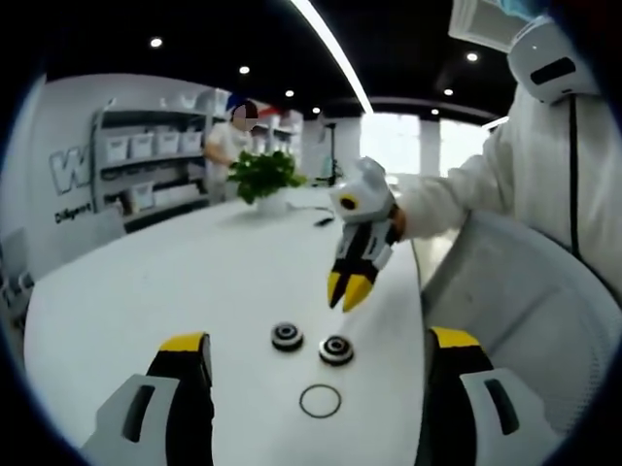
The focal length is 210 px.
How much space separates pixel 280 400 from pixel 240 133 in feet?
5.62

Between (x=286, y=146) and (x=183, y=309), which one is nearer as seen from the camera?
(x=183, y=309)

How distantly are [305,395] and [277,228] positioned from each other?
2.029 feet

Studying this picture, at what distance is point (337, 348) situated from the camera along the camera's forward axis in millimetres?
224

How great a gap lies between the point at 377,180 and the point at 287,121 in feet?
14.54

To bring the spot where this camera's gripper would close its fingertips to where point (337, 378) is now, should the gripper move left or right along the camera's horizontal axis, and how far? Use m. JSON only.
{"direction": "right", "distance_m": 0.022}

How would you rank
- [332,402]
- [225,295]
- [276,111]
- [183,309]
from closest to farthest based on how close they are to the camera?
[332,402] → [183,309] → [225,295] → [276,111]

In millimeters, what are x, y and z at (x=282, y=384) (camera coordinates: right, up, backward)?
(-37, -166, -188)

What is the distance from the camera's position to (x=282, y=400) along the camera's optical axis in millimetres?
168

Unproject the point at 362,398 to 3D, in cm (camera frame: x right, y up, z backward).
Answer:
(5.0, -17.3, -16.9)

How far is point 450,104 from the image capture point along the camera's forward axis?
3.13 m

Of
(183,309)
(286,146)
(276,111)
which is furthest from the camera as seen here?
(286,146)

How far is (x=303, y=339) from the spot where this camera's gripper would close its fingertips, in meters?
0.17

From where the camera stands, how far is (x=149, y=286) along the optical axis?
346 millimetres

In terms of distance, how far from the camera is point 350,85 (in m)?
3.62

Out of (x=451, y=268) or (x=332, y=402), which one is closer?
(x=332, y=402)

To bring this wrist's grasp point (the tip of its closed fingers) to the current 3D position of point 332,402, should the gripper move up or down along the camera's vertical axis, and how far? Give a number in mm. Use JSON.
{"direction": "down", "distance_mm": 115}

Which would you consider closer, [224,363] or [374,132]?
[224,363]

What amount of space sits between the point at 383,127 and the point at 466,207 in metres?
5.34

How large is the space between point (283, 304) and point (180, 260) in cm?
35.4

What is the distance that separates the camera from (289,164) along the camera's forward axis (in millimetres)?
867

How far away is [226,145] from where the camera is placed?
1.35 metres

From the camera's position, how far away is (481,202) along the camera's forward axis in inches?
10.97

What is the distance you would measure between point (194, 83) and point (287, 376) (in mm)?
3566

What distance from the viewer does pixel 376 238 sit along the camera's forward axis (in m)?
0.26

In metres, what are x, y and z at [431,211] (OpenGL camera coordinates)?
(0.186, 0.043, -0.292)

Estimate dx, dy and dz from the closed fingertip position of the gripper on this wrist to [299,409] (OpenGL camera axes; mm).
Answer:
(-20, -119, -43)
